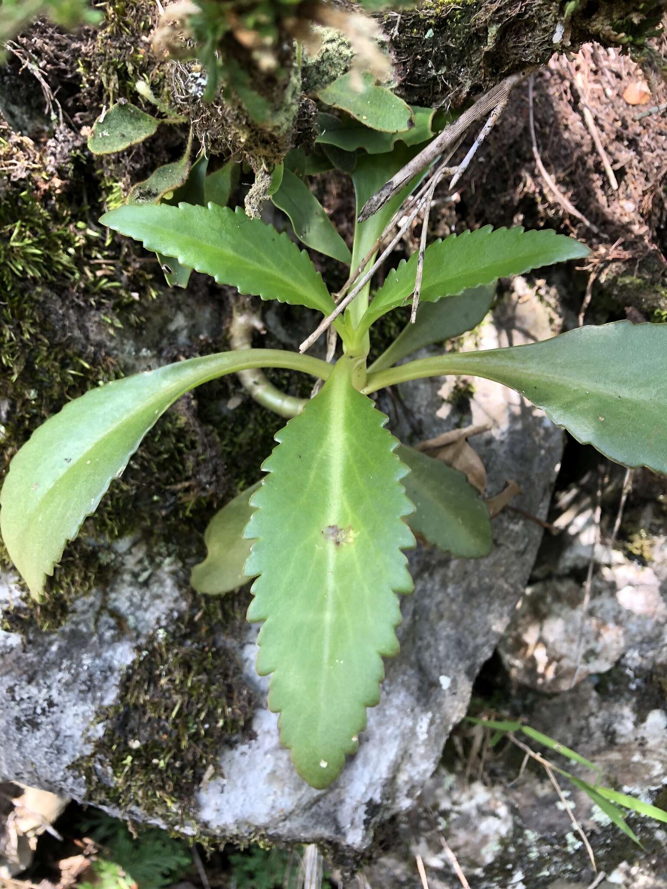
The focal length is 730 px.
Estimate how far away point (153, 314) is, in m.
0.206
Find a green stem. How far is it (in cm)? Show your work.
Position in the image: (433, 368)
Endpoints: (367, 380), (504, 350)
Span in pixels = √((504 - 367)² + (380 - 350)²) = 140 px
Real span ≈ 3.6 cm
Depth = focal length × real span / span in pixels = 730 × 3.6 / 140 = 18.8 cm
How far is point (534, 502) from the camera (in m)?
0.233
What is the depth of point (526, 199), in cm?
22.5
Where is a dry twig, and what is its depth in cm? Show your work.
Position in the image: (546, 175)
Endpoints: (528, 79), (596, 234)
Span in pixels = √((596 - 528)² + (234 - 79)²) = 169 px
Real span ≈ 5.0 cm
Depth = focal length × real span / span in pixels = 730 × 5.0 / 169 = 21.6 cm
